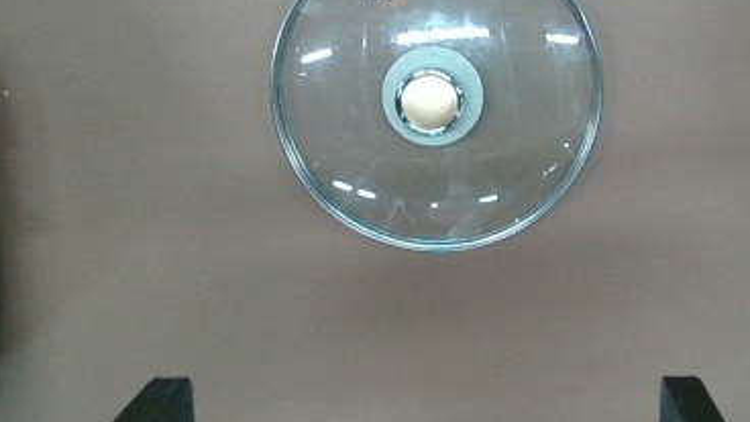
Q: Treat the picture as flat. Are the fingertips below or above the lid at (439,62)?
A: Below.
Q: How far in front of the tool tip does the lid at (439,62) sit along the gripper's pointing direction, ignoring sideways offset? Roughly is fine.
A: 0.38 metres.
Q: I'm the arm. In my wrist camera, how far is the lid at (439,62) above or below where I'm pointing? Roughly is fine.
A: 0.05 metres up.
